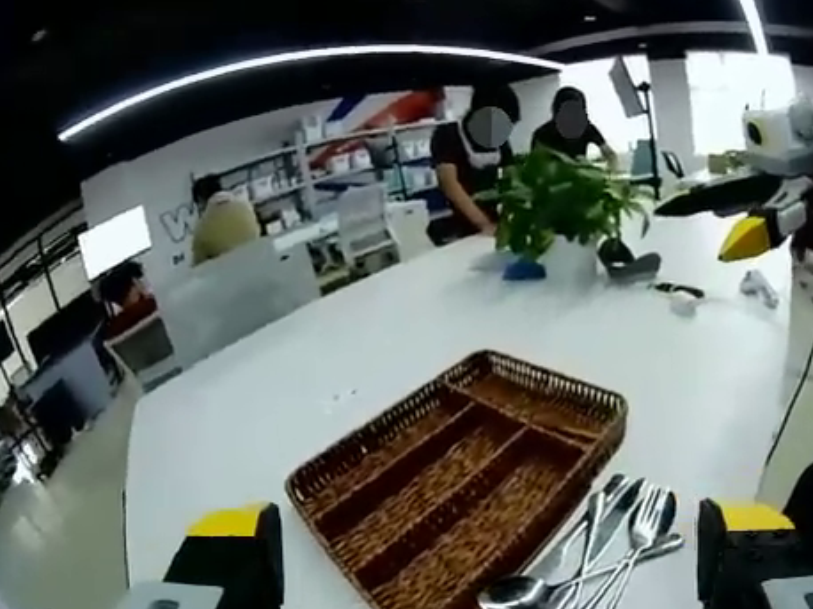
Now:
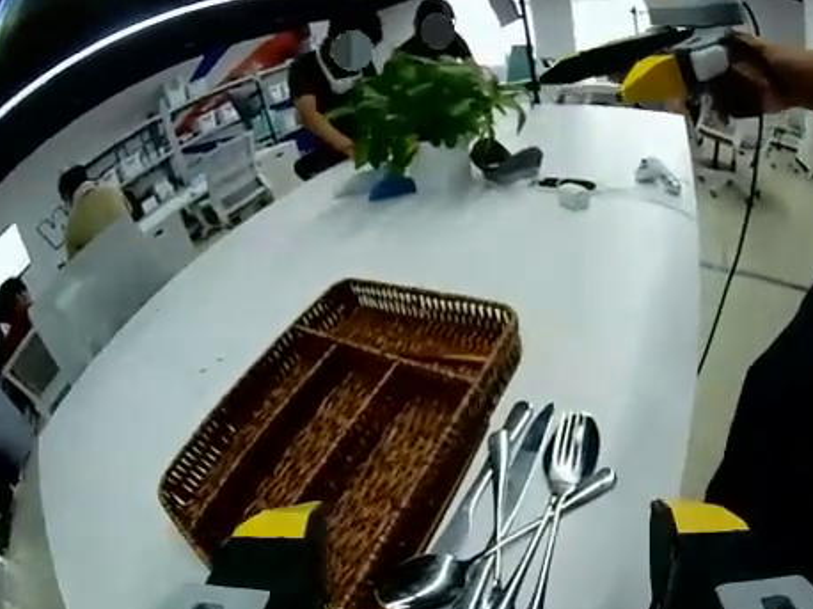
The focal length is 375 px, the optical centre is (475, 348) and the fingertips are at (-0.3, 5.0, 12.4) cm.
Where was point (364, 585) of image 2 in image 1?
[468, 590]
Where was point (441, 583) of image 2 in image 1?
[530, 599]
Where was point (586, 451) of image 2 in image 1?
[664, 518]
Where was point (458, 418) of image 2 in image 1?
[571, 477]
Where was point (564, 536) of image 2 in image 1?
[634, 580]
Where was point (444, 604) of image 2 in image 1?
out of view
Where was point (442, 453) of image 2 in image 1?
[552, 503]
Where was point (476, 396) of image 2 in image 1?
[587, 463]
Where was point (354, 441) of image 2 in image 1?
[480, 481]
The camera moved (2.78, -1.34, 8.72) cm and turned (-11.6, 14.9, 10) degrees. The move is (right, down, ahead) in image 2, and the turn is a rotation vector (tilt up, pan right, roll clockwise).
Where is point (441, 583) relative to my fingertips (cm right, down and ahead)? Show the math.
Same point in image 1: (530, 599)
Lens distortion: too large to triangulate
Estimated depth ≈ 22.2 cm
Right of the camera ≈ -2.4 cm
Down from the camera ≈ 16.2 cm
Offset = (right, down, depth) - fingertips = (-2.4, 16.2, 22.2) - (-0.3, 5.0, 12.4) = (-2.1, 11.2, 9.8) cm
If I closed now, would that point be between the fingertips? no
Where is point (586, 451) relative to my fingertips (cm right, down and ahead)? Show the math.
Same point in image 1: (664, 518)
Lens distortion: too large to triangulate
Estimated depth ≈ 28.2 cm
Right of the camera ≈ 8.8 cm
Down from the camera ≈ 8.2 cm
Offset = (right, down, depth) - fingertips = (8.8, 8.2, 28.2) - (-0.3, 5.0, 12.4) = (9.1, 3.2, 15.8) cm
If I closed now, would that point be between the fingertips? no
